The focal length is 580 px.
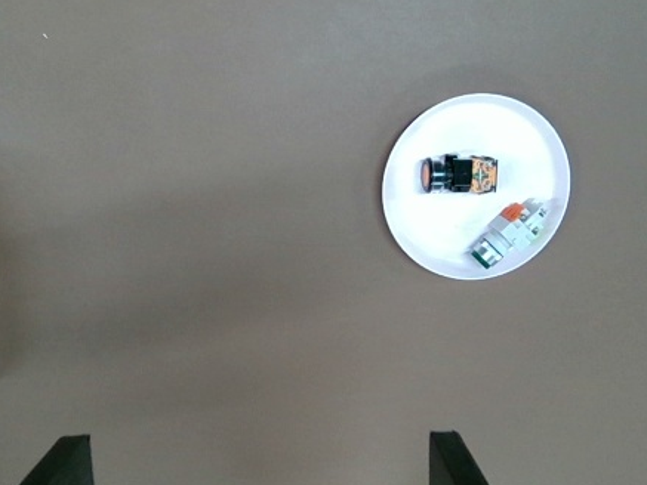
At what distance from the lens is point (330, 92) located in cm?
55.9

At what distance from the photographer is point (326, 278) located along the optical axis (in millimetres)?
604

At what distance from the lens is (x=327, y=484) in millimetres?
662

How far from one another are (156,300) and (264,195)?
16.2 cm

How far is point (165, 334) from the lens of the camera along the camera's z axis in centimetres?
61.1

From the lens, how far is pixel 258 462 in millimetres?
652

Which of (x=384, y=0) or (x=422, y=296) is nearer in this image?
(x=384, y=0)

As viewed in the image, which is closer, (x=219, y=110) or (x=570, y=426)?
(x=219, y=110)

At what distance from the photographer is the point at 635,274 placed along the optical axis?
0.616 m

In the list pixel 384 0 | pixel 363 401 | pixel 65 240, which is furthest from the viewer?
pixel 363 401

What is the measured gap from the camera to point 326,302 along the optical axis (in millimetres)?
610

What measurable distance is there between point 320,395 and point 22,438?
34.2 centimetres

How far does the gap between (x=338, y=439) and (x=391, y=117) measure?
359 mm

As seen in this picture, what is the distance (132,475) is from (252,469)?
0.455 feet

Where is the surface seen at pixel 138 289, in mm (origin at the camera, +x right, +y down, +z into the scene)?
(-196, 49, 597)

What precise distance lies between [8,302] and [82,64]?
264mm

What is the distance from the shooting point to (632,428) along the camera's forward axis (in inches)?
25.98

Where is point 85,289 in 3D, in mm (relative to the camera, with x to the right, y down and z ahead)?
(-253, 49, 595)

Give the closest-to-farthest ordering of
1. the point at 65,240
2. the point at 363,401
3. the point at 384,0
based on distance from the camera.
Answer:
1. the point at 384,0
2. the point at 65,240
3. the point at 363,401

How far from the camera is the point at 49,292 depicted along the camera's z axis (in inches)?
23.40

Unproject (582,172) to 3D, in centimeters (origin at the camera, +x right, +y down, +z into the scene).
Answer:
(26.1, -7.1, 58.8)

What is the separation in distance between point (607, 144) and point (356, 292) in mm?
293
